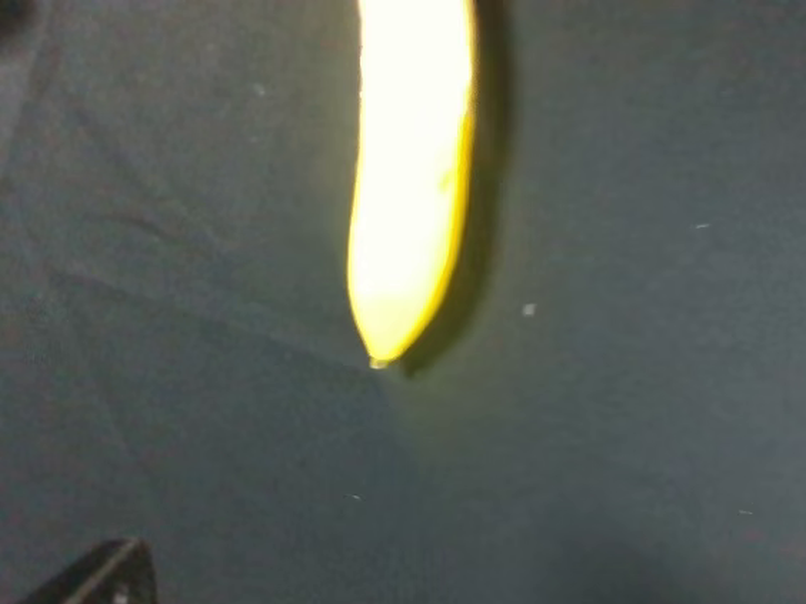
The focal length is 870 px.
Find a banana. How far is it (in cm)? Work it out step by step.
Position in the image: (418, 63)
Edges: (357, 180), (468, 185)
Apparent span = sqrt((468 - 357)^2 + (185 - 180)^2) = 111 px
Real span: about 3.3 cm
Depth = focal length * real span / apparent span = 870 * 3.3 / 111 = 25.9 cm
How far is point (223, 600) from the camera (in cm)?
30.6
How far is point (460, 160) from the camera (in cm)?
25.7
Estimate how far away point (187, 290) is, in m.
0.296
